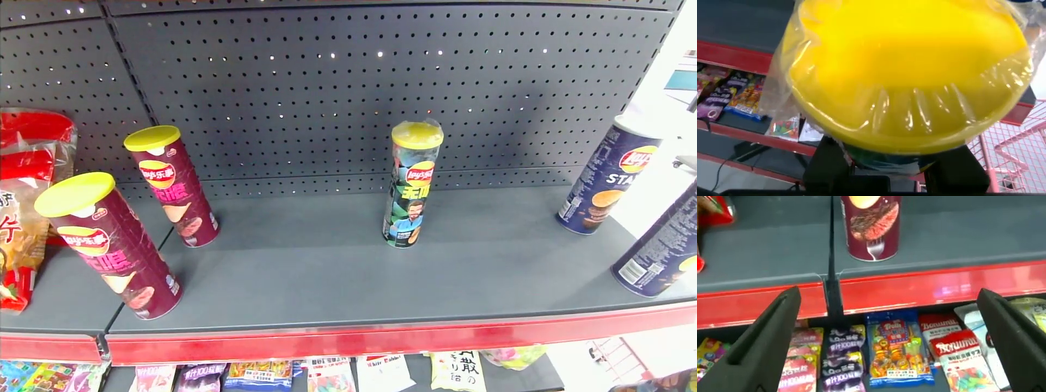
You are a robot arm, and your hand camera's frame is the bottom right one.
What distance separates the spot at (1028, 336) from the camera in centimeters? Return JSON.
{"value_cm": 9.4}

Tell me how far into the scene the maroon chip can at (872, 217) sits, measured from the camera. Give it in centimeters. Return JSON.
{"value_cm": 23.7}

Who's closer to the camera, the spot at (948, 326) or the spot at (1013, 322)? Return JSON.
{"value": "spot at (1013, 322)"}

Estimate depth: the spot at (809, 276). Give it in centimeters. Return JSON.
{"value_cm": 25.2}

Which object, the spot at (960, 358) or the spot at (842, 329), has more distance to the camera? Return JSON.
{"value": "spot at (842, 329)"}

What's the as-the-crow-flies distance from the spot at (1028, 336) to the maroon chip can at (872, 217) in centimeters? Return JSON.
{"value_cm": 18.2}

